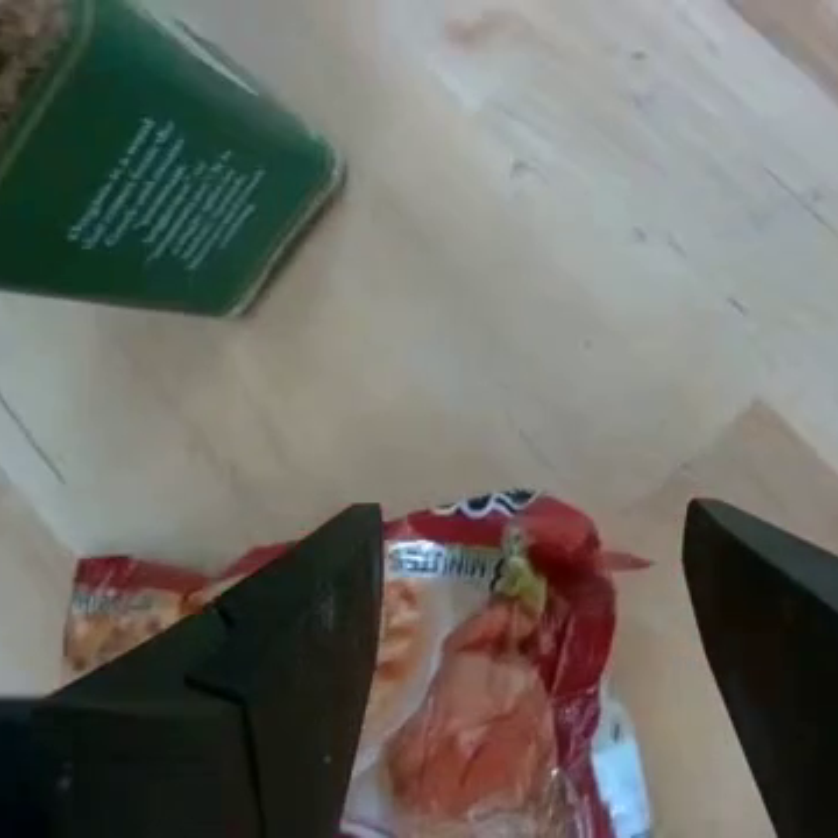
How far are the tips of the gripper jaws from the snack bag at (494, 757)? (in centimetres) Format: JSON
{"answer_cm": 4.1}

